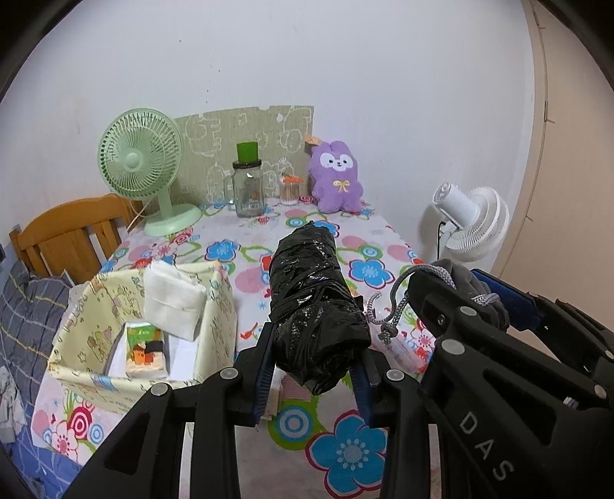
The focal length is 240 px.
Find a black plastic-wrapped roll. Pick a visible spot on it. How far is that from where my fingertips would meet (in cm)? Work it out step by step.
Where the fingertips would meet: pixel (308, 329), depth ≈ 13.1 cm
Black plastic-wrapped roll: pixel (311, 292), depth ≈ 11.7 cm
Ahead = object depth - fingertip depth = 11.7 - 13.1 = -1.4 cm
Right of the fingertips ≈ 0.1 cm
Down from the fingertips ≈ -2.3 cm
Total distance = √(ahead² + right² + down²) = √((-1.4)² + 0.1² + (-2.3)²) = 2.7 cm
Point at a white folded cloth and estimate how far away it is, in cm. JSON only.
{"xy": [173, 299], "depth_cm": 22.7}
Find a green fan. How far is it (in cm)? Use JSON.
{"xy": [142, 165], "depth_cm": 36.6}
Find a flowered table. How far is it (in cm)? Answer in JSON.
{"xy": [345, 453], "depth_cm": 17.3}
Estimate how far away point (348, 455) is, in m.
0.17
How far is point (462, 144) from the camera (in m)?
0.67
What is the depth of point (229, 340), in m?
0.24
